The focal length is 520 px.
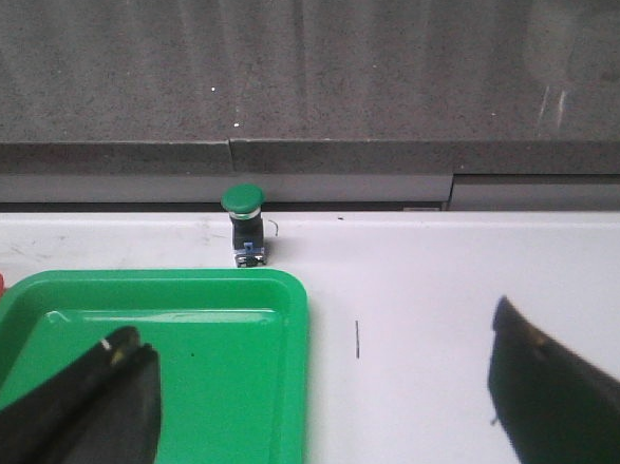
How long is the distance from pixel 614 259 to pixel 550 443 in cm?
47.7

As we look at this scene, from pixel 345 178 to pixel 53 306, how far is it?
0.302m

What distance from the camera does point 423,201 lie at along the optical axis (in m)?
0.565

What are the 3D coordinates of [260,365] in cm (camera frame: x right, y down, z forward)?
(-4.0, 10.8, 42.3)

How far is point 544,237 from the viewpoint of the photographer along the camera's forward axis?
526 mm

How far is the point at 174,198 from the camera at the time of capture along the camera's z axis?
1.874 ft

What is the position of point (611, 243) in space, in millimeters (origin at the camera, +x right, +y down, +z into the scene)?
(296, 11, 517)

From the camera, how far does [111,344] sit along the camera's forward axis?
10.2 centimetres

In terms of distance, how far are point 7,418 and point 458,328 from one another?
1.344 feet

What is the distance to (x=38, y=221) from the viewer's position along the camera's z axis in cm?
56.7

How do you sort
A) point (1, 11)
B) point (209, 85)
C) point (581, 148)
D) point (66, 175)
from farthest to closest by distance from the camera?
point (1, 11) → point (209, 85) → point (66, 175) → point (581, 148)

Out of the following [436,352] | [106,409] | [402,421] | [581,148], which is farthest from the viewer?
[581,148]

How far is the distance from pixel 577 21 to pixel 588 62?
135 millimetres

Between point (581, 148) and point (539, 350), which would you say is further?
point (581, 148)

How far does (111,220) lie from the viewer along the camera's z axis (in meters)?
0.566

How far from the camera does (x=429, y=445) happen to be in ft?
1.228

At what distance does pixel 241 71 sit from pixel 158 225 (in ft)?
0.693

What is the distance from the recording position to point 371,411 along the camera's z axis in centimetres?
39.4

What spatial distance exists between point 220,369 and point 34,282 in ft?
0.605

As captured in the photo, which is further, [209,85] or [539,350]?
[209,85]

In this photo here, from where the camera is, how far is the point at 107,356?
0.098 meters

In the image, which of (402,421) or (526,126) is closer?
(402,421)

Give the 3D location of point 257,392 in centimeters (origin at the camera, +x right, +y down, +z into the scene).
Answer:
(-4.1, 12.4, 40.5)
